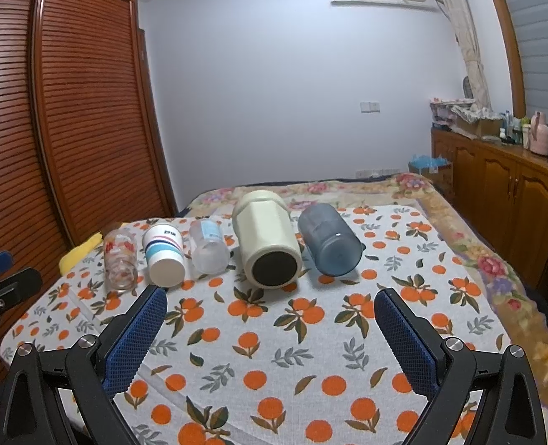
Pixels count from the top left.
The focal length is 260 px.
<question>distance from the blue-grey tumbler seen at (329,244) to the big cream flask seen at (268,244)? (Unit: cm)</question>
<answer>7.2</answer>
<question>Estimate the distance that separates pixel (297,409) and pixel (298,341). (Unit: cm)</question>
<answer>7.5</answer>
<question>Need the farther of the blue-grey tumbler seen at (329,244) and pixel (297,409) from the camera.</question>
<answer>blue-grey tumbler seen at (329,244)</answer>
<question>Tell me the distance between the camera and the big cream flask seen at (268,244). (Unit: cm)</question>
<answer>28.3</answer>
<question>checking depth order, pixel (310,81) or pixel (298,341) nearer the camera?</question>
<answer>pixel (298,341)</answer>
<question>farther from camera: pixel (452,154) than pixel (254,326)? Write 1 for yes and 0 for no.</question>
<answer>1</answer>
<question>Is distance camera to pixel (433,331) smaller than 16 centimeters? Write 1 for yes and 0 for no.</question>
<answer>1</answer>
